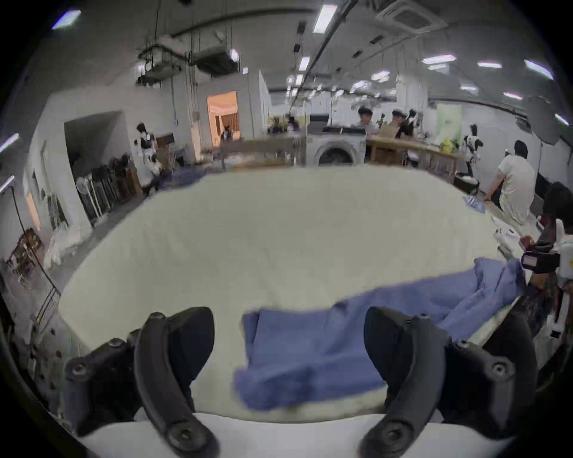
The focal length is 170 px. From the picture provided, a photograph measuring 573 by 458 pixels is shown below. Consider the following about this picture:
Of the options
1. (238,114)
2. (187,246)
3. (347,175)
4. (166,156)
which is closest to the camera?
(187,246)

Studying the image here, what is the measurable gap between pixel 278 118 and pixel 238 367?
308.7cm

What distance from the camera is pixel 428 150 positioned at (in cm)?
134.8

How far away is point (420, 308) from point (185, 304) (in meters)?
0.420

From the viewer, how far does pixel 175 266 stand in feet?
1.118

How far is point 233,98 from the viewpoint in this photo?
461.2 centimetres

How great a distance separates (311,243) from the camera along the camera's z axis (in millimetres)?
398

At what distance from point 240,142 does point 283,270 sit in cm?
144.6

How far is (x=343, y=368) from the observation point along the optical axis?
0.558 feet

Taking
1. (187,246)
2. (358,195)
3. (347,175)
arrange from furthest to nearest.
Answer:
(347,175), (358,195), (187,246)

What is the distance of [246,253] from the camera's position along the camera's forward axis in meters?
0.376

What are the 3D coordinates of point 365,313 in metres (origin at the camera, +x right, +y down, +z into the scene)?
(0.125, 0.133, 0.230)

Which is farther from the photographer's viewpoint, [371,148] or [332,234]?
[371,148]

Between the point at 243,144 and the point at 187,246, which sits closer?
the point at 187,246

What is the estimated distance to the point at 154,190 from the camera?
2729 mm

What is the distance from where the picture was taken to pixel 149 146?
2.443m

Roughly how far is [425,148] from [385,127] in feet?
1.893

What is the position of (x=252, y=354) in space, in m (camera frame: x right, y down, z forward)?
(-0.048, 0.179, 0.197)

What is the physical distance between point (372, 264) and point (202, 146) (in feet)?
22.204

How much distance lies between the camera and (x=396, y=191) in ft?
2.207

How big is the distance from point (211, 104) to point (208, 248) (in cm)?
663.9

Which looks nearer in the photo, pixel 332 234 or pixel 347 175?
pixel 332 234

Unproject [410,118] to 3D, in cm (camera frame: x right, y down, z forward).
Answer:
(303.6, -272.8, 284.3)
